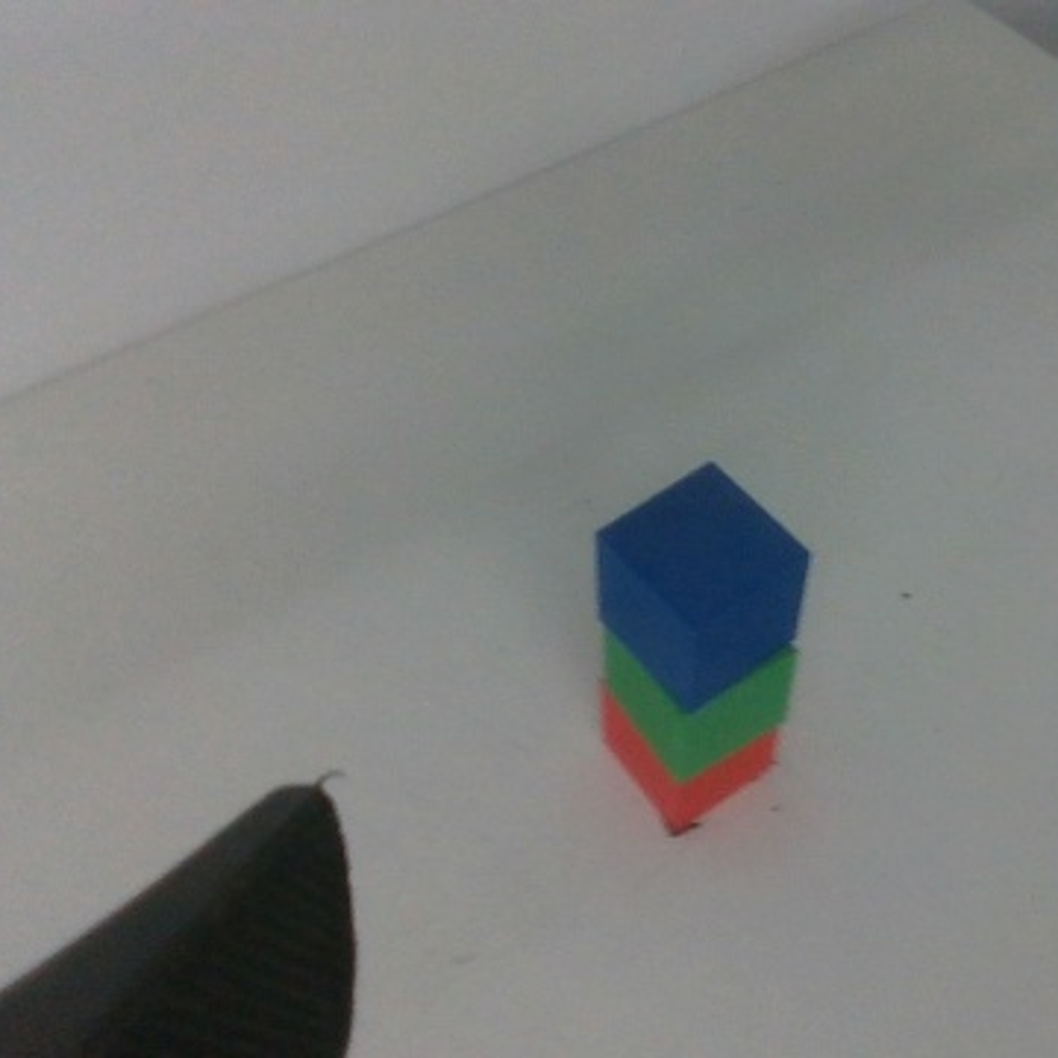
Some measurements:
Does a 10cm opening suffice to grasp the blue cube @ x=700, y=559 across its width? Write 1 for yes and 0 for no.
1
